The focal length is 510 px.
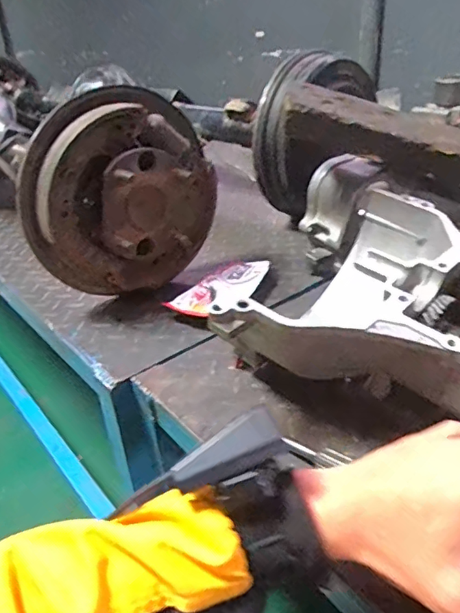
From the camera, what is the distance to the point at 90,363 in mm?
583

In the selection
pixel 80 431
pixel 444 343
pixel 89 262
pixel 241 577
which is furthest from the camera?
pixel 80 431

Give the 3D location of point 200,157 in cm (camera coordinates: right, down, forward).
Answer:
(-4.2, -21.0, 71.7)

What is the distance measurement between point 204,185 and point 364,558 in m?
0.526

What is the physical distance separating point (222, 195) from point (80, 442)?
129.6 cm

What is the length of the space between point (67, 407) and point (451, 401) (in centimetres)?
179.5

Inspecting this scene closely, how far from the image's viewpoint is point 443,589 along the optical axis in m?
0.282

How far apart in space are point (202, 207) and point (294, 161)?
0.678 feet

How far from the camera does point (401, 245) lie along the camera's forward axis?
0.590 metres

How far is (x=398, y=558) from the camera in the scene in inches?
11.38

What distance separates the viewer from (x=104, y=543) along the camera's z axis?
0.299m

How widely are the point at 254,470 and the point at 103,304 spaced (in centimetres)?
47.2

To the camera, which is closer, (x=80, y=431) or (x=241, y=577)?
(x=241, y=577)

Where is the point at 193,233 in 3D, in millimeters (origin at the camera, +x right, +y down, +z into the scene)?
(-53, -104, 726)

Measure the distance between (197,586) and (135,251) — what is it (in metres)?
0.441

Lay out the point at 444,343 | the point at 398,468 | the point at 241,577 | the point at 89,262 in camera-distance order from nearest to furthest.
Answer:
the point at 241,577
the point at 398,468
the point at 444,343
the point at 89,262

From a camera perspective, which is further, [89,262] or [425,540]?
[89,262]

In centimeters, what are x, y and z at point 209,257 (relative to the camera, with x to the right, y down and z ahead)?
(-3.3, -8.1, 84.0)

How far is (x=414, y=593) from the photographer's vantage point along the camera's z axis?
284mm

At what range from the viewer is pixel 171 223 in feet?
2.272

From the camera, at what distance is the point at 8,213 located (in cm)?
111.9

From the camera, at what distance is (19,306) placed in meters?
0.762

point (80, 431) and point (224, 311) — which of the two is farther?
point (80, 431)
